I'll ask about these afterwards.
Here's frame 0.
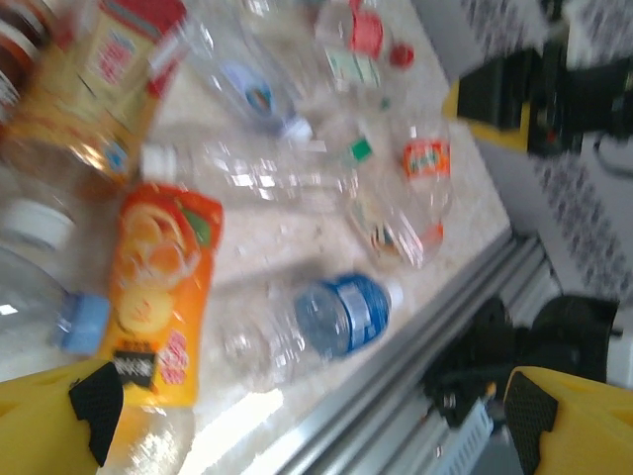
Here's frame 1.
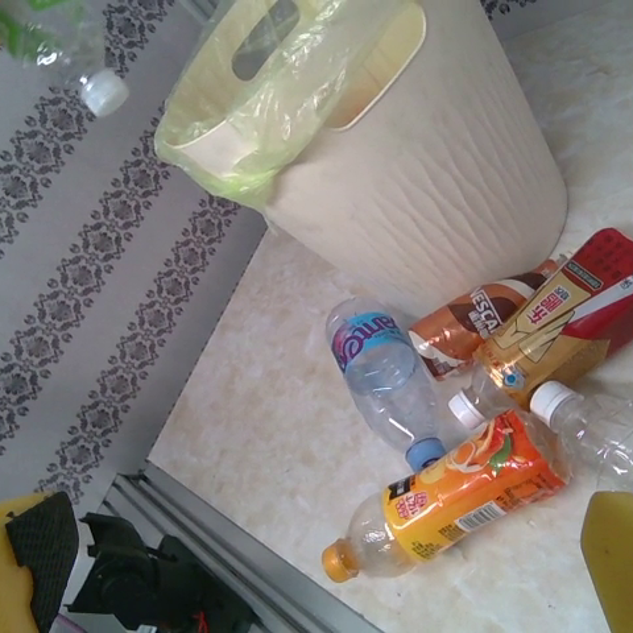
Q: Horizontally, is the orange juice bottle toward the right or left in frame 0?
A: left
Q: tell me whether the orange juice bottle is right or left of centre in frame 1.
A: right
